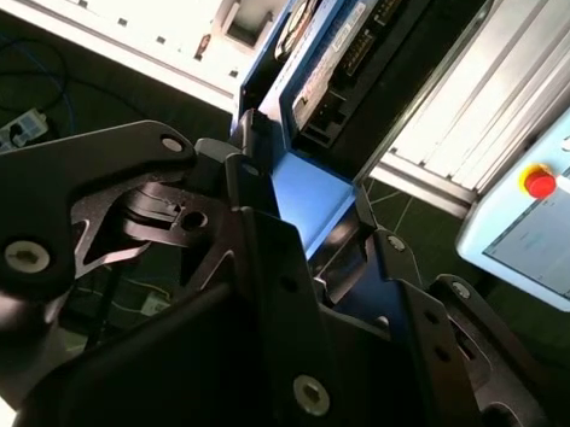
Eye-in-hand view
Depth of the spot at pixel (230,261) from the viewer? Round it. 0.09 metres
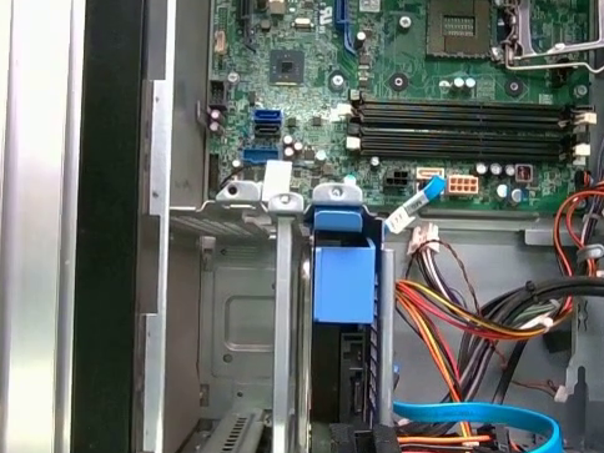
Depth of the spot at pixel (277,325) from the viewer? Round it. 0.17 metres
